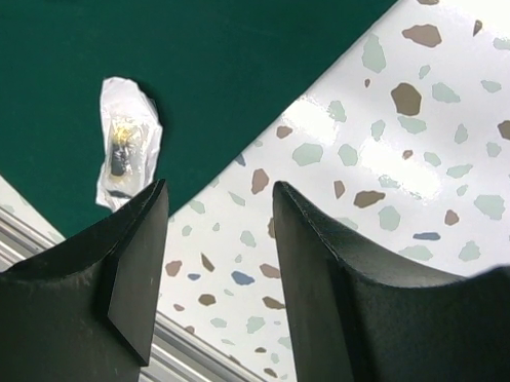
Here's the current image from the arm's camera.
What's the horizontal offset of the small crinkled white packet located at <131, 129> from the tool tip in this view? -> My estimate is 0.066 m to the left.
How far forward until the jaws are level with the small crinkled white packet located at <131, 129>? -> Roughly 0.113 m ahead of the tips.
